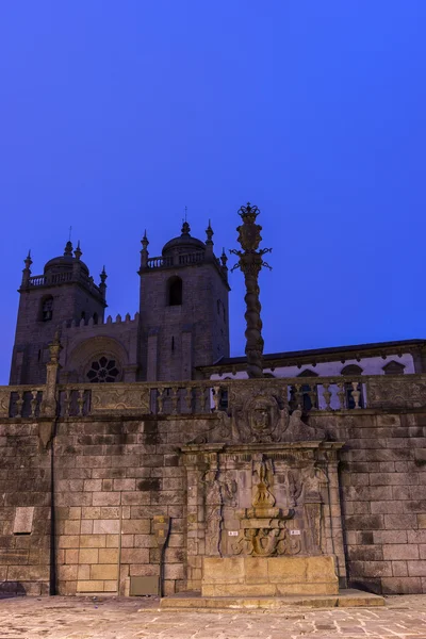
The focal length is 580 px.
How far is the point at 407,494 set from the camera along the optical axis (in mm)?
13039

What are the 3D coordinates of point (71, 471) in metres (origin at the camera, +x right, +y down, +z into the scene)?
(-3.35, 3.60, 13.84)

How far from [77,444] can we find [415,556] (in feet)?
26.5

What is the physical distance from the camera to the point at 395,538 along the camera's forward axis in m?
12.7

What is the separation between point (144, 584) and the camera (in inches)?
504

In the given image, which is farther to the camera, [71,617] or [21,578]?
[21,578]

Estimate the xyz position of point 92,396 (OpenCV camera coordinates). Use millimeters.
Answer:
(-3005, 1920, 14508)

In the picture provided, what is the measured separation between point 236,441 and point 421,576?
4.84 m

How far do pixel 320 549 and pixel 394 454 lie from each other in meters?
2.79

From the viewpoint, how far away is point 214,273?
49594mm

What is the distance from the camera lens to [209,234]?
5062cm

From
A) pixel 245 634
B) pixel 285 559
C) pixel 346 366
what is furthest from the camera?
pixel 346 366

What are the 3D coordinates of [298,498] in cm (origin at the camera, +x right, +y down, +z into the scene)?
(189, 395, 1285)

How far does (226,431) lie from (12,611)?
567cm

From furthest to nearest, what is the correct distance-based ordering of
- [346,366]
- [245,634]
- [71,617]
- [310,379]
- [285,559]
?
[346,366] → [310,379] → [285,559] → [71,617] → [245,634]

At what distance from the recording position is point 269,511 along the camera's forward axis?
12586mm

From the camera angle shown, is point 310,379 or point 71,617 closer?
point 71,617

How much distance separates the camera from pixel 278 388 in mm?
14039

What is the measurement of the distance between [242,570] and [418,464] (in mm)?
4708

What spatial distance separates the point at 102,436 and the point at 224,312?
124 ft

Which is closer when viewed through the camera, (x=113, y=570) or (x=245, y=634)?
(x=245, y=634)

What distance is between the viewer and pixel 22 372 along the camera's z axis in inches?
1966

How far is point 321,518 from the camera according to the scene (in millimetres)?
12664
